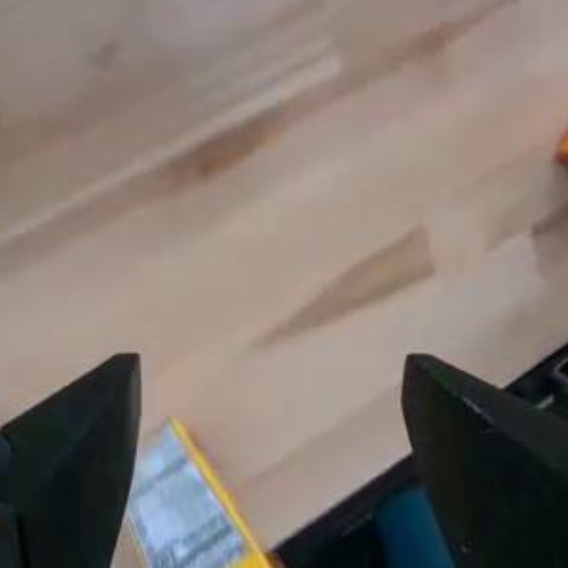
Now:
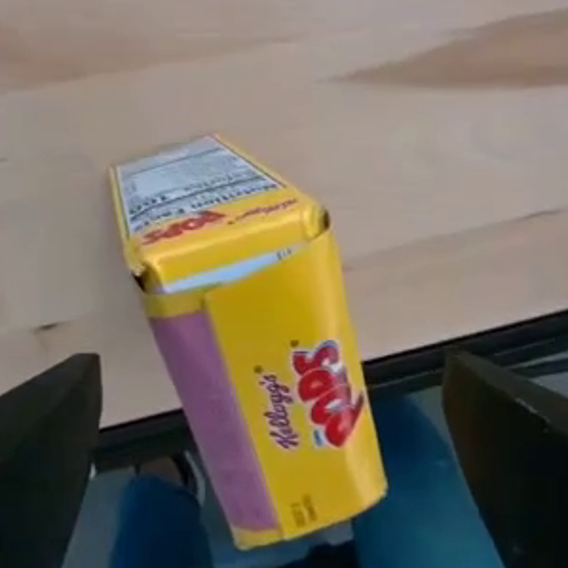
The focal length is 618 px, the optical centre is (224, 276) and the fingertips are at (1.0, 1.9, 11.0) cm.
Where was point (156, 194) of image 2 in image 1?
[166, 547]
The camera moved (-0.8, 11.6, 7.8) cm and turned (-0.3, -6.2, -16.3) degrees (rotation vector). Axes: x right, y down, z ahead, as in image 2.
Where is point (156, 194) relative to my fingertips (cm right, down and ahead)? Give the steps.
Match in image 1: (166, 547)
Lens distortion: small
With the camera's turn undone = (166, 547) rotated by (0.3, 6.2, 16.3) degrees = (160, 523)
Shift in y = 523 - 194 = 329 px
Pixels from centre = 523 - 276 = 247 px
Depth = (focal length × move down - pixels from centre × move ahead) / shift = (618 × 11.6 - 247 × 7.8) / 329 = (7168.8 - 1926.6) / 329 = 5242.2 / 329 = 15.9 cm
Right of the camera = (x - centre x) × depth / focal length = (156 - 224) × 15.9 / 618 = -1.7 cm
Down from the camera = (y - centre y) × depth / focal length = (194 - 276) × 15.9 / 618 = -2.1 cm
Offset = (right, down, depth) - fingertips = (-1.7, -2.1, 15.9) - (1.0, 1.9, 11.0) = (-2.7, -4.0, 4.9) cm
Would the fingertips close on that exact spot? no
